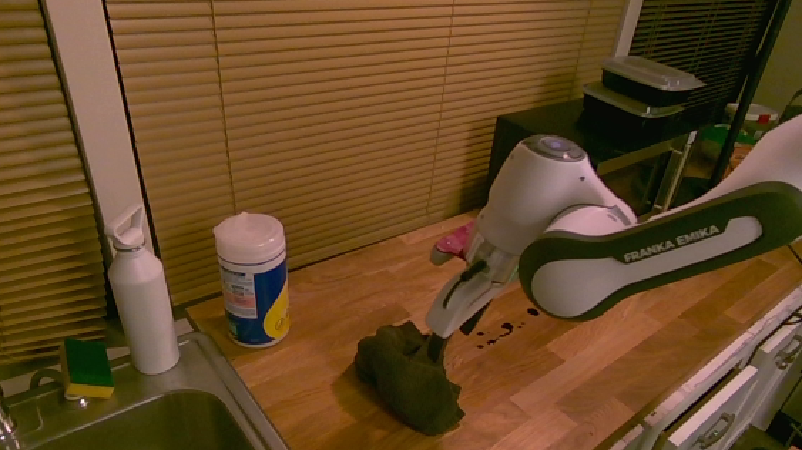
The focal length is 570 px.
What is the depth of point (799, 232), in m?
0.482
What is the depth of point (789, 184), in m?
0.473
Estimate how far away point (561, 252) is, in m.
0.557
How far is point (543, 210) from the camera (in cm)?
63.3
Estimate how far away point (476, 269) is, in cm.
68.7
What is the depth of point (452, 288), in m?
0.666
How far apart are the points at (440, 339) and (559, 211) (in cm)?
24.5
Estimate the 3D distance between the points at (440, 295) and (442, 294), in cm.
0.3
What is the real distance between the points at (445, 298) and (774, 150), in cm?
36.3
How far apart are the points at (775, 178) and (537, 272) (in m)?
0.217
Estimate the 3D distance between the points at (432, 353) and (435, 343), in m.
0.025
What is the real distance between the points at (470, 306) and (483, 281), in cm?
3.9
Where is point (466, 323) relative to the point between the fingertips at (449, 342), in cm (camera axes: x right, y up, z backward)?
2.7, 2.6, -1.9
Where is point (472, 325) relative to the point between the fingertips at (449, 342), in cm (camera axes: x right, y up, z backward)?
3.5, 2.4, -1.3
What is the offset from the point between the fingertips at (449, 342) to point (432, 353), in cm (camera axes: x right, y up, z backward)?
-2.7, -1.0, 4.1
